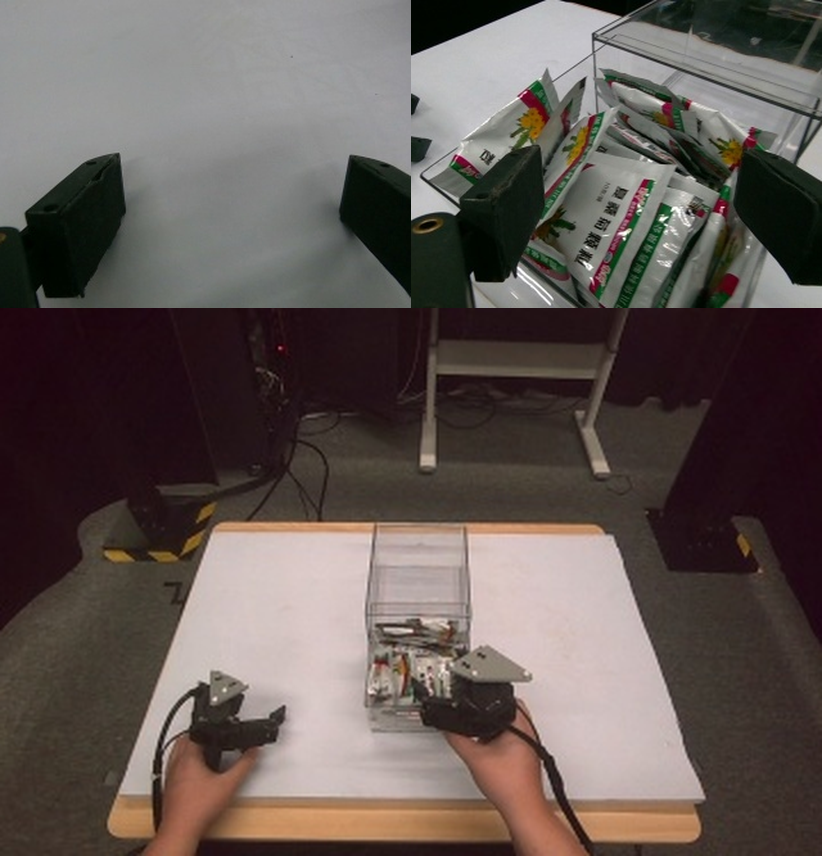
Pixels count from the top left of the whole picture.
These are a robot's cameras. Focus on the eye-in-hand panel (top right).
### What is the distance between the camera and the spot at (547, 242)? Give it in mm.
142 mm.

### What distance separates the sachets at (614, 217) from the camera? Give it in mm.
136 mm.

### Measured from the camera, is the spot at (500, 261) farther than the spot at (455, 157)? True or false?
False.

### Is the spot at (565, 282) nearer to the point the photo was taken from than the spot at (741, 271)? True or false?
False.

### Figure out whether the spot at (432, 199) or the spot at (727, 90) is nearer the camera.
The spot at (727, 90).

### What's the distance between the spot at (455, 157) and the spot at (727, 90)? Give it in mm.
160 mm.

